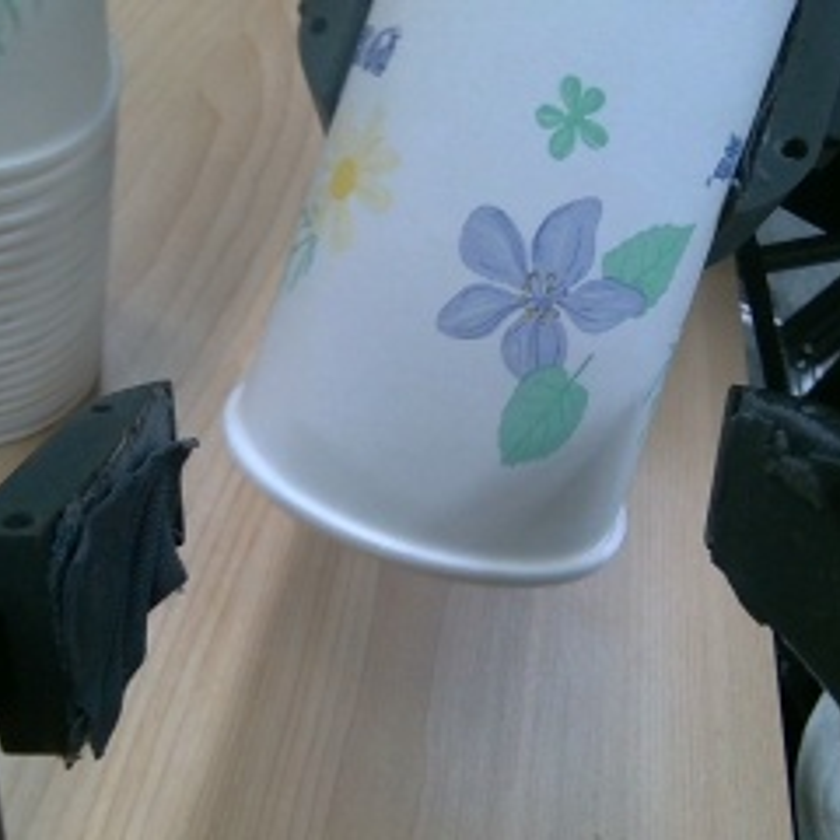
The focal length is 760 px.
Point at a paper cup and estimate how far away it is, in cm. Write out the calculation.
Pixel: (439, 407)
Edges: (312, 190), (685, 310)
Size in pixels = √((685 - 312)² + (310 - 190)²) = 392 px
True size ≈ 5.2 cm
Depth = focal length × true size / size in pixels = 760 × 5.2 / 392 = 10.1 cm
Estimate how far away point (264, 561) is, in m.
0.211
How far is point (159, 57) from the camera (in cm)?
31.0
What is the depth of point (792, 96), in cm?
10.4
